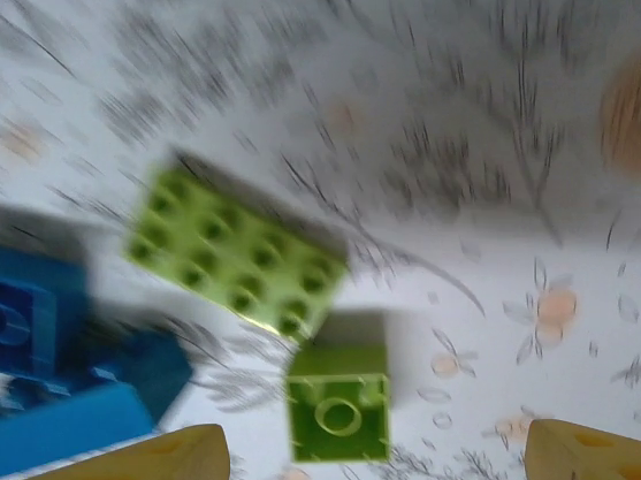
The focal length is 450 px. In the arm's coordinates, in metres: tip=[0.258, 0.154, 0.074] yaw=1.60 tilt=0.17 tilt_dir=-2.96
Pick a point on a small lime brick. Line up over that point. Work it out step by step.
Small lime brick: at (337, 401)
Spot straight below the gripper: (378, 328)
Error right in the picture ≈ -0.013 m
Error up in the picture ≈ -0.016 m
Picture right, in the arm's axes = (cos(yaw), sin(yaw)) = (cos(1.60), sin(1.60)) = (-0.029, 1.000)
Picture up, in the arm's axes = (-sin(yaw), cos(yaw)) = (-1.000, -0.029)
Move = error right × picture right + error up × picture up = -0.013 × (-0.029, 1.000) + (-0.016) × (-1.000, -0.029) = (0.016, -0.013) m
New position = tip + move = (0.258, 0.154) + (0.016, -0.013) = (0.274, 0.141) m
Length of the move = √(0.016² + (-0.013)²) = 0.021 m
Already lined up (within 0.02 m)? 0.021 ≥ 0.02, so no
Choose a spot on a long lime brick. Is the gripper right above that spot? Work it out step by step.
Long lime brick: at (236, 251)
Spot straight below the gripper: (378, 328)
Error right in the picture ≈ -0.042 m
Error up in the picture ≈ 0.029 m
Picture right, in the arm's axes = (cos(yaw), sin(yaw)) = (cos(1.60), sin(1.60)) = (-0.029, 1.000)
Picture up, in the arm's axes = (-sin(yaw), cos(yaw)) = (-1.000, -0.029)
Move = error right × picture right + error up × picture up = -0.042 × (-0.029, 1.000) + 0.029 × (-1.000, -0.029) = (-0.028, -0.043) m
New position = tip + move = (0.258, 0.154) + (-0.028, -0.043) = (0.230, 0.111) m
Length of the move = √((-0.028)² + (-0.043)²) = 0.051 m
Lined up (within 0.02 m)? 0.051 ≥ 0.02, so no
